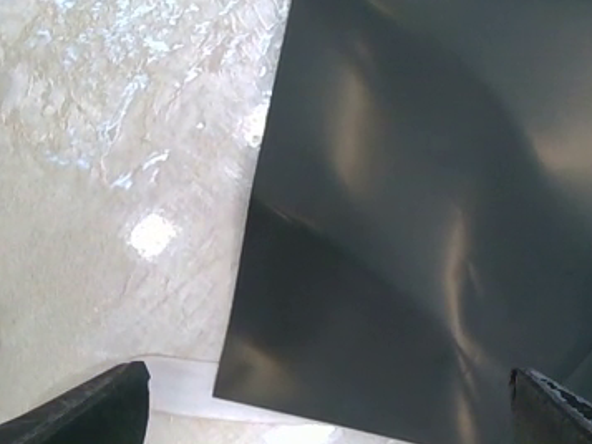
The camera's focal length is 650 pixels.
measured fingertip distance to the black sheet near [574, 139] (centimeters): 20.7
